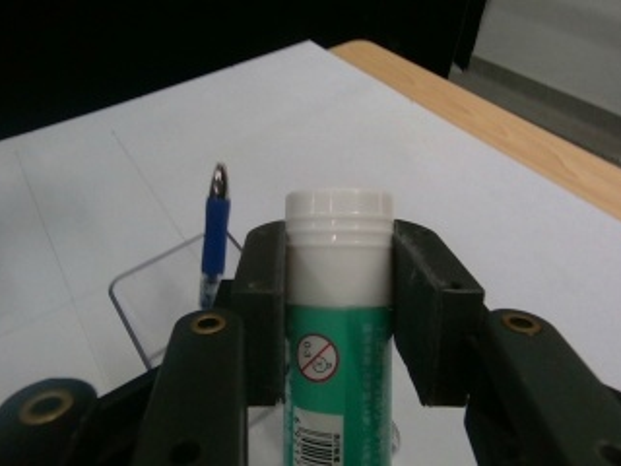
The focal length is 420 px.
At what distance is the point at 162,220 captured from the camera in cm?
35.7

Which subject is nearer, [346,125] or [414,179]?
[414,179]

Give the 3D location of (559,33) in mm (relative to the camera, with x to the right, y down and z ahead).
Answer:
(846, -677, 1443)

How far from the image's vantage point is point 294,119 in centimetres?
45.6

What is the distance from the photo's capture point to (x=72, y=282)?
31.3 centimetres

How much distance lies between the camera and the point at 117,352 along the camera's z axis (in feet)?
0.903

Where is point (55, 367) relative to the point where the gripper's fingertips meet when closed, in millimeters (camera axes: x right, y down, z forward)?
(-171, 81, 155)

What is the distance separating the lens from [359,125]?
0.447m

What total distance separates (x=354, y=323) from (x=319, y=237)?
1.9 cm

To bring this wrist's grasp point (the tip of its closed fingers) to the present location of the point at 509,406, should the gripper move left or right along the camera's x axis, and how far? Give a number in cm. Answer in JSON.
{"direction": "right", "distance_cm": 2.1}

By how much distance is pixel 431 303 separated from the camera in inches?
2.90

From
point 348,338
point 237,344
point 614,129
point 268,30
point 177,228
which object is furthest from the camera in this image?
point 614,129

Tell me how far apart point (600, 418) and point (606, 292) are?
12.15 inches

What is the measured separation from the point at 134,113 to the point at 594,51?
60.02 inches

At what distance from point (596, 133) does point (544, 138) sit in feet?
4.212

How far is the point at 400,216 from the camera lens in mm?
356

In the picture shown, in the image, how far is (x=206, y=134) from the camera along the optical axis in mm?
438

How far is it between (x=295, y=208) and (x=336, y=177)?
0.299m

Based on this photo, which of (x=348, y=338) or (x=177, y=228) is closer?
(x=348, y=338)

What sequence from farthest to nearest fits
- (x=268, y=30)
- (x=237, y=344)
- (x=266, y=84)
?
1. (x=268, y=30)
2. (x=266, y=84)
3. (x=237, y=344)

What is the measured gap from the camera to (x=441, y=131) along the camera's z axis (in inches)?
17.22

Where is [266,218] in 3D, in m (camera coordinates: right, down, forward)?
(-0.037, -0.012, 0.356)

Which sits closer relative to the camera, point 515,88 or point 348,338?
point 348,338

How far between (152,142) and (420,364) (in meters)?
0.414

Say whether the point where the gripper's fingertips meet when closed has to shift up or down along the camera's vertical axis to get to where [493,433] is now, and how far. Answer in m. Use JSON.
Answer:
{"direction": "down", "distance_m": 0.024}

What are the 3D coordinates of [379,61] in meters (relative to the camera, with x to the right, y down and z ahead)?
(0.095, -0.238, 0.585)

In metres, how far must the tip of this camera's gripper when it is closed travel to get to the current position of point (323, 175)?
0.287
